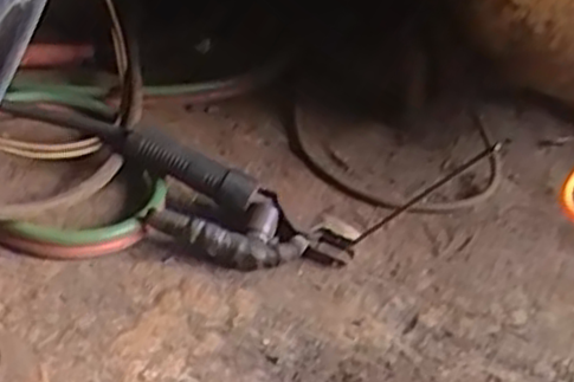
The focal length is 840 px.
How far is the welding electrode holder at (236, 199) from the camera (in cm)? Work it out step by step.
Endpoints: (112, 140), (345, 265)
True span: about 23.6 cm
Span in the image = sqrt((345 - 112)^2 + (265 - 140)^2) = 264 px
Distance = focal length * true span / span in the image = 840 * 23.6 / 264 = 75.1 cm
